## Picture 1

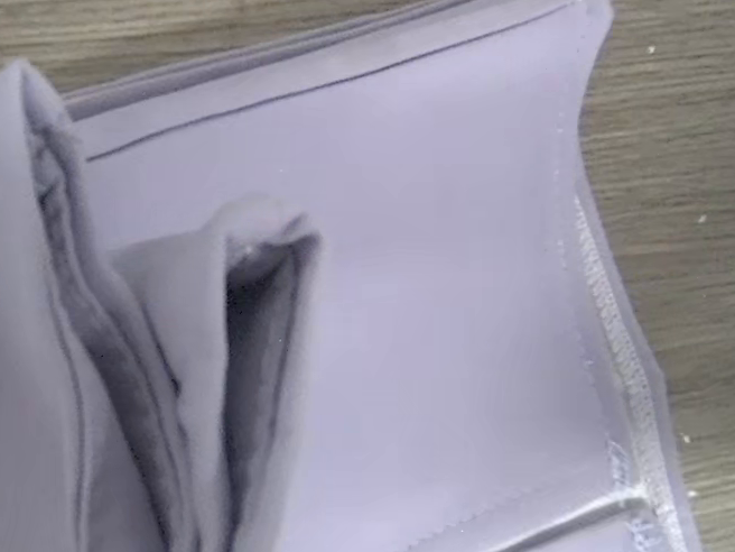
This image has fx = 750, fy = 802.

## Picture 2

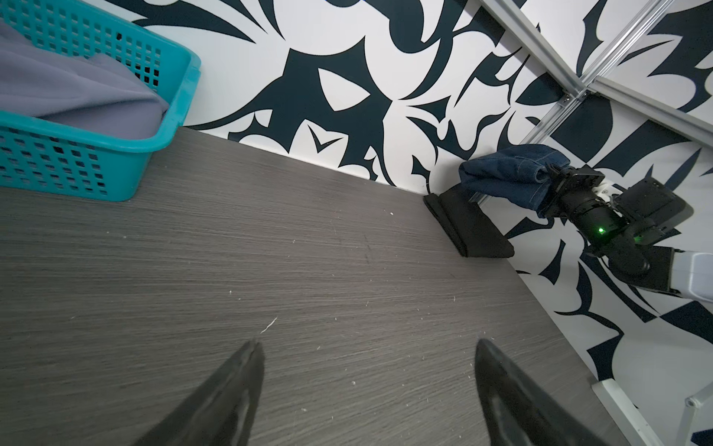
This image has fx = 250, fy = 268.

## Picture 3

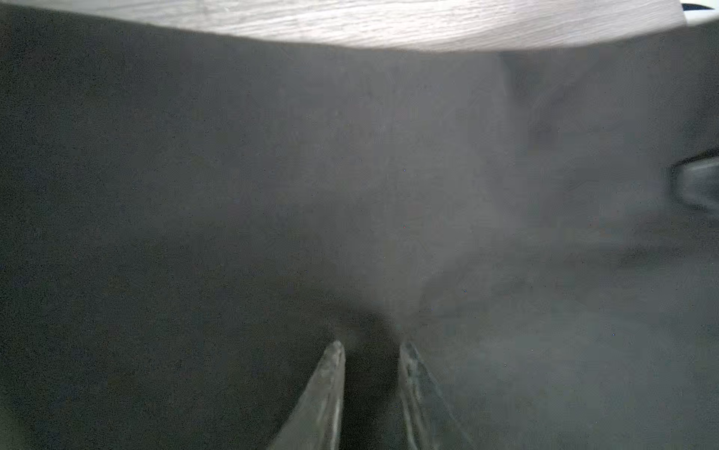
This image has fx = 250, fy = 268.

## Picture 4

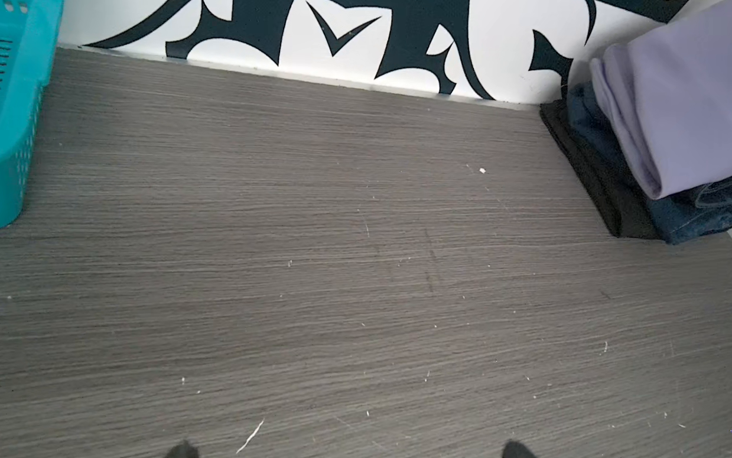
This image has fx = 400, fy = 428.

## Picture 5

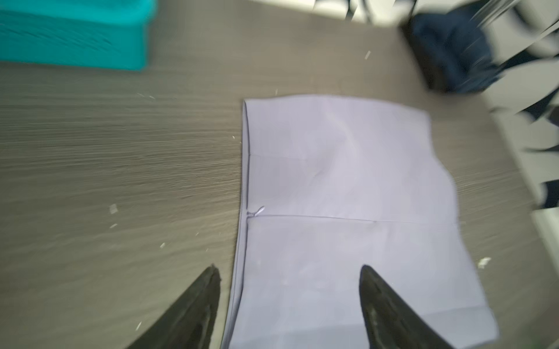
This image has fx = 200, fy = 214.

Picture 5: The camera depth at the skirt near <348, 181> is 33 centimeters.
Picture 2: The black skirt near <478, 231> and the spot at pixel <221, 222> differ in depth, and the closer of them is the spot at pixel <221, 222>.
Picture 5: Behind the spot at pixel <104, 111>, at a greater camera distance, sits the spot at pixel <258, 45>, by 11 centimeters.
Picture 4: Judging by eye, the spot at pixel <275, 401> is 27 centimeters from the camera.
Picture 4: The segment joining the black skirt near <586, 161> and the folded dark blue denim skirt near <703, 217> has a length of 13 centimeters.
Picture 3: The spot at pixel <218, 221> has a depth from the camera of 10 centimeters.
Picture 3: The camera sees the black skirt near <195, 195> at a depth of 10 centimeters.
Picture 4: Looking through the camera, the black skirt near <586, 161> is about 53 centimeters away.
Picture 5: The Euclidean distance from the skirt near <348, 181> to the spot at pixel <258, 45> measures 28 centimeters.
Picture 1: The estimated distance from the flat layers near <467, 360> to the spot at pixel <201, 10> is 11 centimeters.
